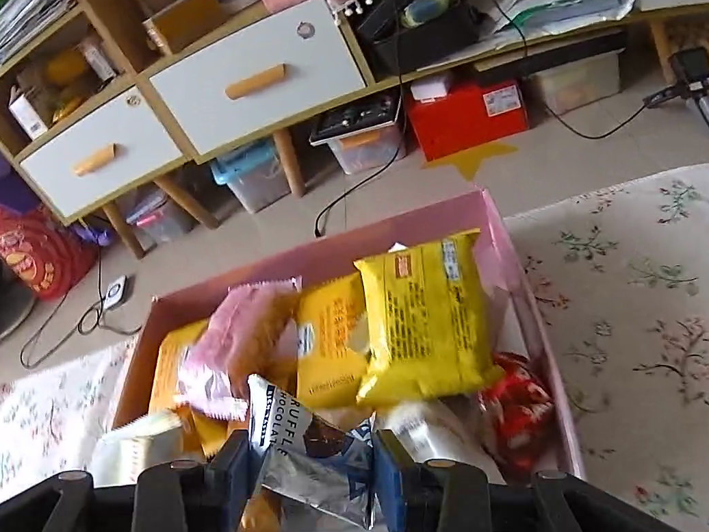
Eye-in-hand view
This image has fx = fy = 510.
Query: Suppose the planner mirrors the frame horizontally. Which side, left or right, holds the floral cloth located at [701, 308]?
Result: left
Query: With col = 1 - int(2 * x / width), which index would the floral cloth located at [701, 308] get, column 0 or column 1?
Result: column 0
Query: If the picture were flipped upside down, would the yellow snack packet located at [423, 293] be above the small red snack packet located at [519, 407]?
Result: no
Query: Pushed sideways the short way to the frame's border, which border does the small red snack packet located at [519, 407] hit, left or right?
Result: right
